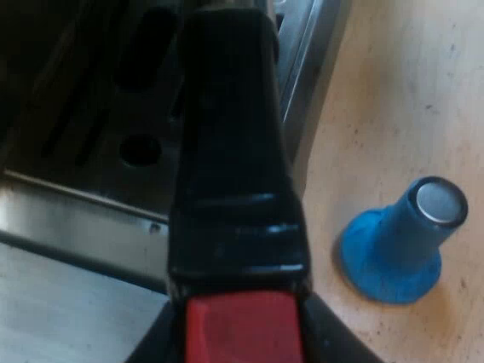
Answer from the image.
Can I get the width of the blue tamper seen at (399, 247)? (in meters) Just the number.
0.043

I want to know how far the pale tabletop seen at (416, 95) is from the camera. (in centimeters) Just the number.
31.9

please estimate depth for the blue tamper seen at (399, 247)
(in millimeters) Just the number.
230

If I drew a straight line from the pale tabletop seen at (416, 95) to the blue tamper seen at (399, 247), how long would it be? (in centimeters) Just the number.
13.2

